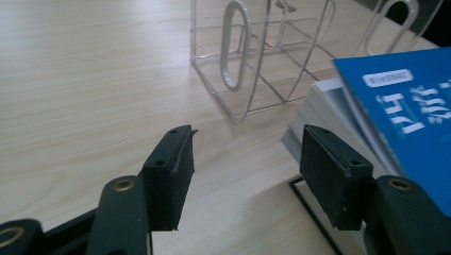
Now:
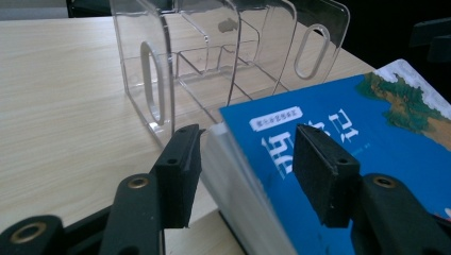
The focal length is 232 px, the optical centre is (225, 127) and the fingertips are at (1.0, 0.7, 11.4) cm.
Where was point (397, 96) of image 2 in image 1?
out of view
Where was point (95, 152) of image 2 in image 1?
[167, 115]
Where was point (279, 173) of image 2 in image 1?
[397, 132]
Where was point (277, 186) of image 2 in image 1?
[399, 145]
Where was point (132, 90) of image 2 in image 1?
[198, 61]
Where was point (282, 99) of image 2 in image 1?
[390, 60]
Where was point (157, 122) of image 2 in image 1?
[231, 90]
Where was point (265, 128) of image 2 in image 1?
[378, 86]
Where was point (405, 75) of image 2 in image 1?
out of view
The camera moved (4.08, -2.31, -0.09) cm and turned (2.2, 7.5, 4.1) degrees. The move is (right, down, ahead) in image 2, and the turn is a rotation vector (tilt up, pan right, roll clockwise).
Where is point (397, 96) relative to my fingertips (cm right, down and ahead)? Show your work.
Same point in image 1: out of view, so can't triangulate
Estimated depth: about 22.3 cm
Right of the camera: about 16.7 cm
Down from the camera: about -3.1 cm
Offset = (right, down, depth) - fingertips = (16.7, -3.1, 22.3) - (1.0, 0.7, 11.4) = (15.7, -3.8, 10.9) cm
Is that point where the fingertips would close? no
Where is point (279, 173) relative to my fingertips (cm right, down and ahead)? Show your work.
Same point in image 1: (397, 132)
Lens distortion: small
With the camera's turn undone = (397, 132) rotated by (-2.2, -7.5, -4.1) degrees = (354, 130)
Disparity in x = 354 - 279 = 75 px
Pixels from centre = 354 - 225 = 129 px
Depth = (focal length * move right - pixels from centre * move ahead) / disparity = (232 * 4.08 - 129 * (-0.09)) / 75 = (946.56 - (-11.61)) / 75 = 958.17 / 75 = 12.8 cm
Right of the camera = (x - centre x) * depth / focal length = (279 - 225) * 12.8 / 232 = 3.0 cm
Down from the camera = (y - centre y) * depth / focal length = (173 - 127) * 12.8 / 232 = 2.5 cm
Offset = (right, down, depth) - fingertips = (3.0, 2.5, 12.8) - (1.0, 0.7, 11.4) = (2.0, 1.8, 1.4) cm
Is that point where the fingertips would close? no
